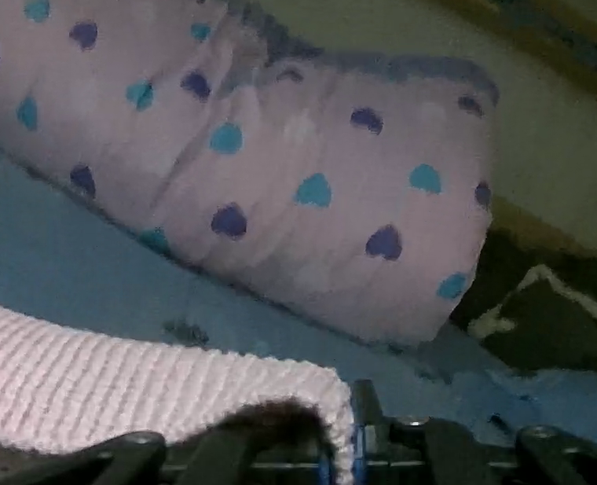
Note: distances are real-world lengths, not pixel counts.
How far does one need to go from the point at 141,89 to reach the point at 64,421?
2.035 ft

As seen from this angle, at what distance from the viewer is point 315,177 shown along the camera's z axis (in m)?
0.673

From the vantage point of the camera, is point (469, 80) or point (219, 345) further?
point (469, 80)

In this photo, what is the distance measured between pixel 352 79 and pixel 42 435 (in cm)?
72.0

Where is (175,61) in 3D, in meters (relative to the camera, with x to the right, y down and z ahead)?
(-0.157, -0.228, 0.703)

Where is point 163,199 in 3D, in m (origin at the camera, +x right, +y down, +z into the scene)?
(-0.159, -0.051, 0.678)

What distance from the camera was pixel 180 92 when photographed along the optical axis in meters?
0.686

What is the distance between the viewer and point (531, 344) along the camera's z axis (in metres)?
0.968

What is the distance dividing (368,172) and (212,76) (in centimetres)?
23.0

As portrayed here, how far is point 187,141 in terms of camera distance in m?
0.672

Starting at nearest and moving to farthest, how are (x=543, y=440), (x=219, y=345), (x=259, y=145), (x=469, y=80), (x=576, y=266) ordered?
(x=543, y=440) < (x=219, y=345) < (x=259, y=145) < (x=469, y=80) < (x=576, y=266)

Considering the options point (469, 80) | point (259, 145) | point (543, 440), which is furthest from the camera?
point (469, 80)

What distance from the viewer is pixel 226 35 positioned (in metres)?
0.760

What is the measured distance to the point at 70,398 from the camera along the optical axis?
0.125 m

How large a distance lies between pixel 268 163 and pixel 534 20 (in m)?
0.763

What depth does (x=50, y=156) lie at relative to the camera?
69.6cm

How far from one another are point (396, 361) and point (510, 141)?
0.748 meters

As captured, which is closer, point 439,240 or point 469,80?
point 439,240

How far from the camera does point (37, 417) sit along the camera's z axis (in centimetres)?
11.9

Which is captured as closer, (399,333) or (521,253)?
(399,333)

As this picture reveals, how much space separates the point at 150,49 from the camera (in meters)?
0.700

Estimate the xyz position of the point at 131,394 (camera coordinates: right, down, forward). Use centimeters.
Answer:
(-3.9, 3.5, 12.9)

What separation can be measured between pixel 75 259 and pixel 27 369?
0.481m
